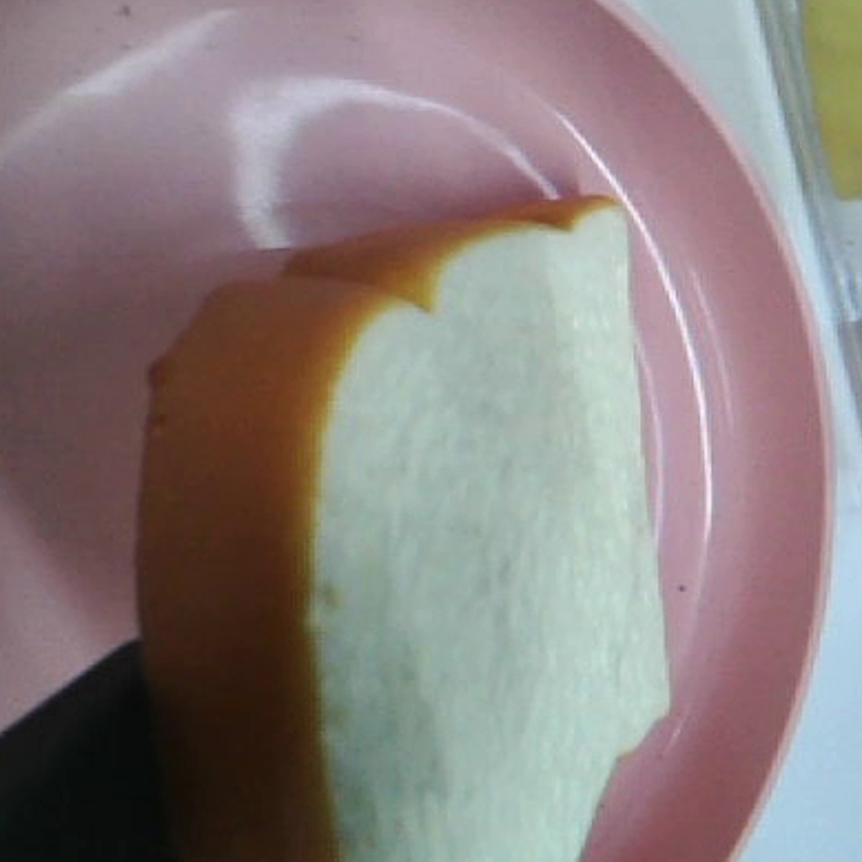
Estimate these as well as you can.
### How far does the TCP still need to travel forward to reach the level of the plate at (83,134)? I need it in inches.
2.7 inches.

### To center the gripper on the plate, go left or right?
Left.

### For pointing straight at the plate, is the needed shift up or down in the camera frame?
Up.

